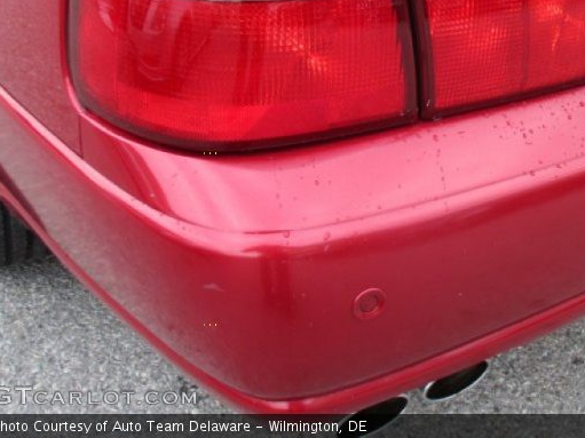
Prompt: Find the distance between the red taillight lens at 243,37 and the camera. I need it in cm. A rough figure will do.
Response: The distance between the lens and the red taillight lens at 243,37 is 100cm.

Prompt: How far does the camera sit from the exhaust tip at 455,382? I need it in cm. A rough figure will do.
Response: In camera coordinates, the exhaust tip at 455,382 has a depth of 126cm.

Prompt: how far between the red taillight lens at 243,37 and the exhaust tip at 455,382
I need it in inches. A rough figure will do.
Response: The Euclidean distance from the red taillight lens at 243,37 to the exhaust tip at 455,382 measures 19in.

